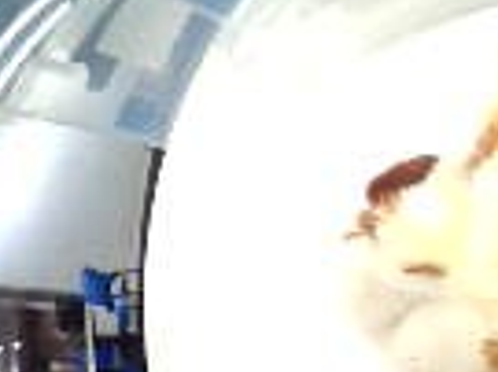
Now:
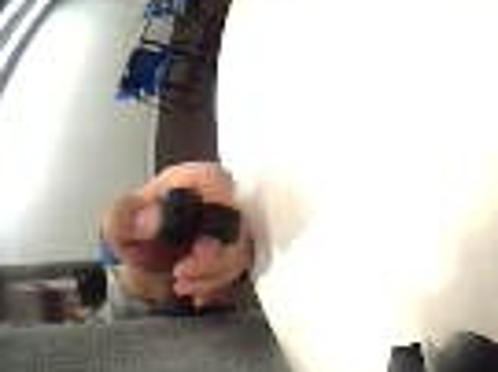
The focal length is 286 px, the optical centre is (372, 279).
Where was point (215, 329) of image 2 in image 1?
out of view
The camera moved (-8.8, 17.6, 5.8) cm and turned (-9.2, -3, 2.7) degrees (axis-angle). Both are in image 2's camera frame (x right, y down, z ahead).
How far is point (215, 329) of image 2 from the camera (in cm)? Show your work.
In image 1: out of view, so can't triangulate
Depth by eye ≈ 19.5 cm
